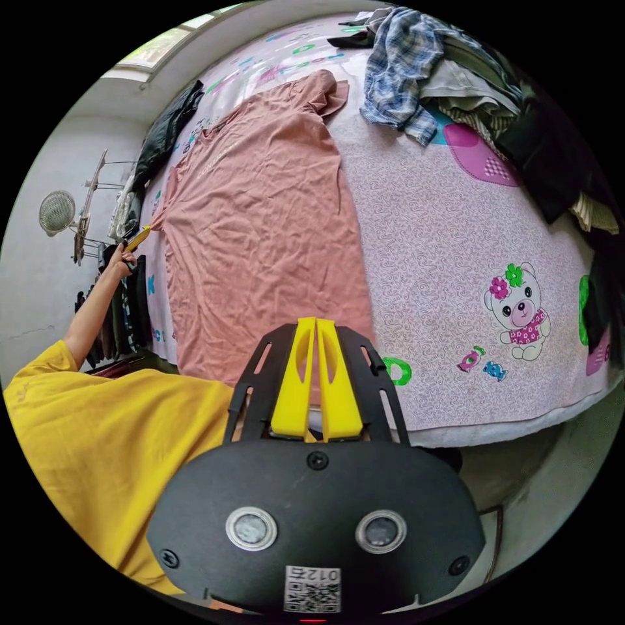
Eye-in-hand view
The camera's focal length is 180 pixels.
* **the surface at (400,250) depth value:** 19.2 centimetres
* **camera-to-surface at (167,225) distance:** 39.4 centimetres
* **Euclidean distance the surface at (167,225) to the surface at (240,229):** 35.4 centimetres
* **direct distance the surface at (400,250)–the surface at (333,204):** 10.6 centimetres
